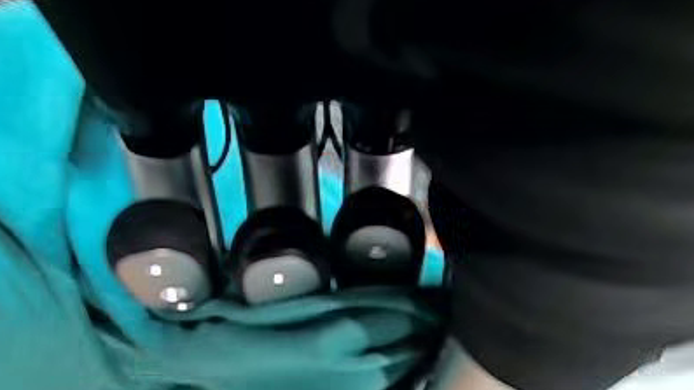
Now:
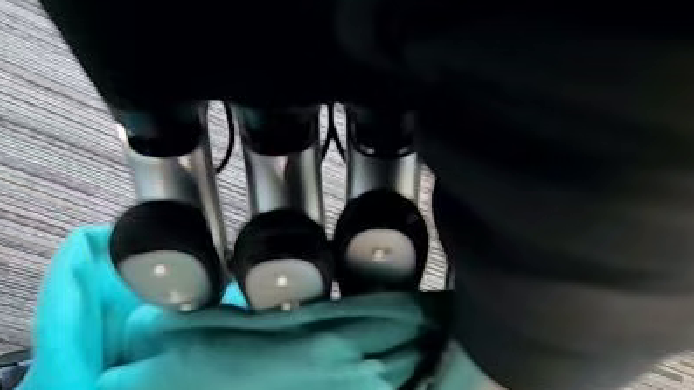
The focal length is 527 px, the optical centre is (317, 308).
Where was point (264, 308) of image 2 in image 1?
moved
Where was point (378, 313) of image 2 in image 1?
moved
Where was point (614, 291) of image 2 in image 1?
on the gripper
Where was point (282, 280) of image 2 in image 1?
moved
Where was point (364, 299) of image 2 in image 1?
moved
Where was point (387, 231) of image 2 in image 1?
moved
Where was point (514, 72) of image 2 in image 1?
on the gripper
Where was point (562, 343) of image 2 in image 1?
on the gripper
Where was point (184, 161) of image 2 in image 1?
on the gripper
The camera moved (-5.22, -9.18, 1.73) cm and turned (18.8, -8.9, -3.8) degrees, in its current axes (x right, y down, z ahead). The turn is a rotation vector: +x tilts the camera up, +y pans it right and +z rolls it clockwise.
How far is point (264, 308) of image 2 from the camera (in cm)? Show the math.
Same point in image 1: it moved, so can't triangulate
Estimated depth ≈ 11.3 cm
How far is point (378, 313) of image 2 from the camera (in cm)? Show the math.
Same point in image 1: it moved, so can't triangulate
Estimated depth ≈ 11.0 cm
